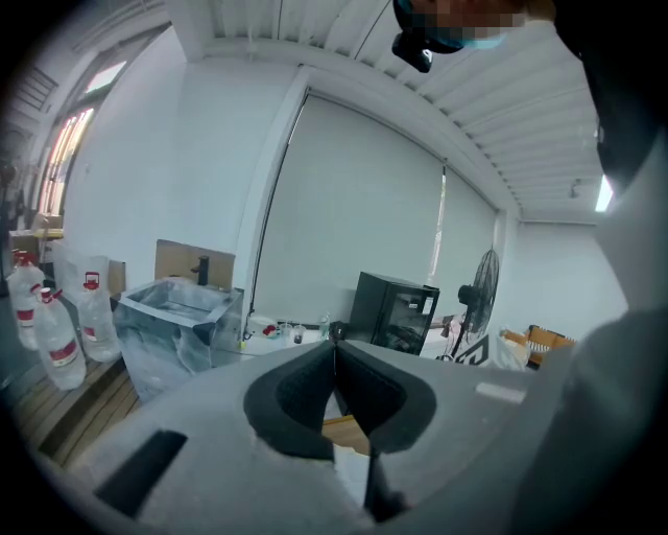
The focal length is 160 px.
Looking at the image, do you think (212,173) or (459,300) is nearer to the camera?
(212,173)

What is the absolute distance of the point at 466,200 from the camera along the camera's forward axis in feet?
5.867

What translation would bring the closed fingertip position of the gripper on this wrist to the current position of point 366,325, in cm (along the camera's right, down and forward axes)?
(19.2, 33.2, 81.2)

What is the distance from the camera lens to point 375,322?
836 mm

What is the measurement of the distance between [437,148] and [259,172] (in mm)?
2033

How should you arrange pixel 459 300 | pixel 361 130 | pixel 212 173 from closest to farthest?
pixel 212 173 < pixel 459 300 < pixel 361 130

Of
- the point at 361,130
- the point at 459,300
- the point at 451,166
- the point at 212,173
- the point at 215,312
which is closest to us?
the point at 215,312

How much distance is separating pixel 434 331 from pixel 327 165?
2.375 meters

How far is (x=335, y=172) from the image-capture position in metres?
1.249

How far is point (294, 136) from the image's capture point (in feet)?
3.658

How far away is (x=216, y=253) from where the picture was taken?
856 mm

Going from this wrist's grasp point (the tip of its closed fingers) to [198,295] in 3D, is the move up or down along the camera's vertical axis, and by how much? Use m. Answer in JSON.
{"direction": "down", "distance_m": 0.132}

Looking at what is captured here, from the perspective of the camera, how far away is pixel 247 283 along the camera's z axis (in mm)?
1015

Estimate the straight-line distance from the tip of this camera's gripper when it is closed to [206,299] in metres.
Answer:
0.995

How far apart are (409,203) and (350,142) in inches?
33.11

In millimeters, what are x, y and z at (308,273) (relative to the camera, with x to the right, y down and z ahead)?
(-215, 83, 1286)

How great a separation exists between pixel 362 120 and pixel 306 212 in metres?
1.147

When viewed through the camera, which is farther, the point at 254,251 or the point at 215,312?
the point at 254,251

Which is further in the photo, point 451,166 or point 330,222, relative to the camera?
point 451,166

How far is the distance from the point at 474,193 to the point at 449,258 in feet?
4.103

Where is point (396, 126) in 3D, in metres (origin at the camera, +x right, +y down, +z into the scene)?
(0.673, -1.487, 1.335)

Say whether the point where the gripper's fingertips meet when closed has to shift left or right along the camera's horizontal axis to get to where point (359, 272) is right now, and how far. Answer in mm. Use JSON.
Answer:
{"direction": "right", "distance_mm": 220}

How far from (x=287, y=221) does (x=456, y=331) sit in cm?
258.3

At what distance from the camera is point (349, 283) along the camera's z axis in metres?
1.398

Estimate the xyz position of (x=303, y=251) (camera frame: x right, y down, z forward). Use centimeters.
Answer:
(-25.2, -9.6, 125.3)

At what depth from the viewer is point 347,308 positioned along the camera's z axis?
4.668 ft

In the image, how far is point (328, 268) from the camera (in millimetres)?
1327
